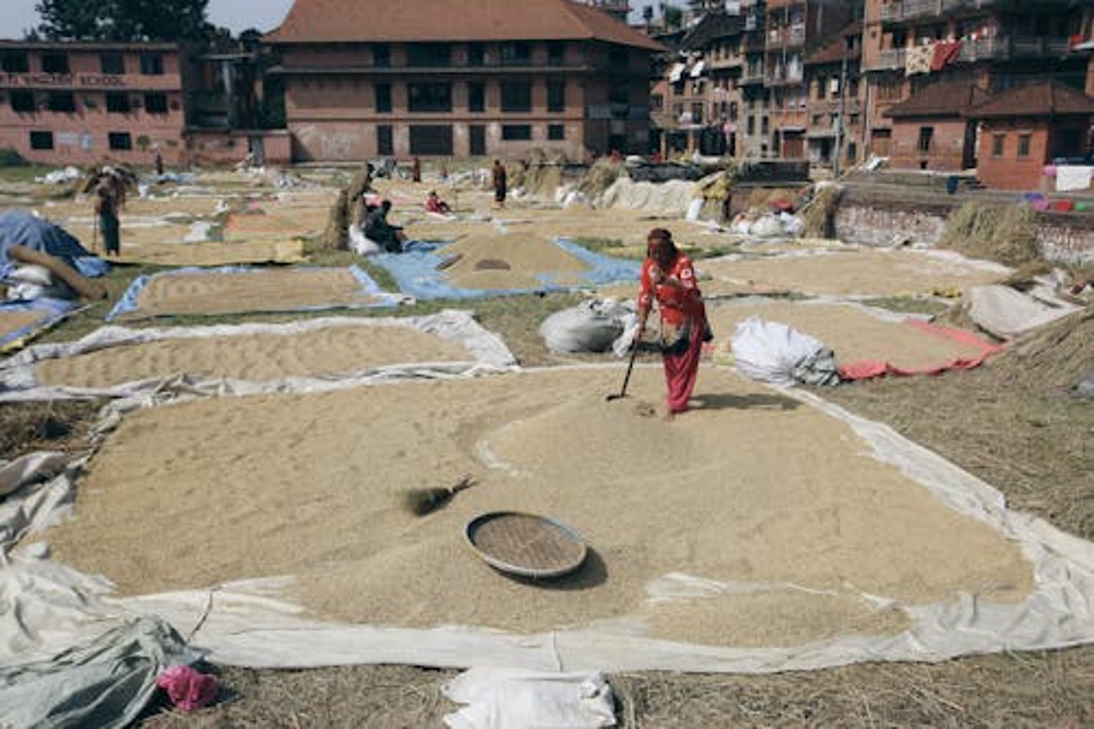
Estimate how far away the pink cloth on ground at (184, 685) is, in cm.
323.2
